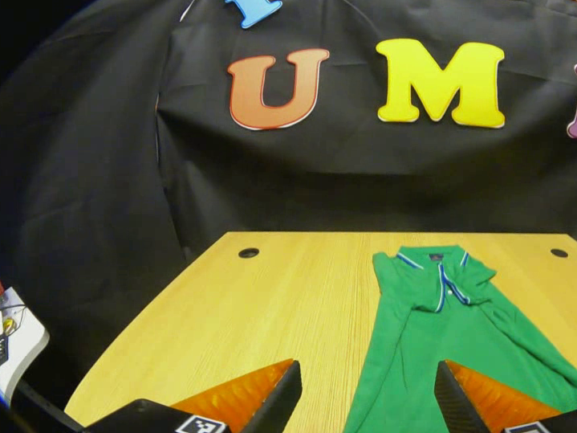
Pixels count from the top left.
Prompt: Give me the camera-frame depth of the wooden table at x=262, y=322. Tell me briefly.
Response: 14.3 in from the camera.

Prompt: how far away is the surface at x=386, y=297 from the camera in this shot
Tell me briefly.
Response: That's 14.0 in.

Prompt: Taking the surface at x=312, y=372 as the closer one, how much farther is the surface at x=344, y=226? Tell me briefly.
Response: Approximately 14.9 in.

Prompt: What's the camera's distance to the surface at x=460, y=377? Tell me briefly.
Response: About 3.0 in.

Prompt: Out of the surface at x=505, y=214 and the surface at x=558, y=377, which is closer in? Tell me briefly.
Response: The nearer one is the surface at x=558, y=377.

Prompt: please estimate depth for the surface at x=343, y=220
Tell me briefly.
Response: It's 25.0 in away.

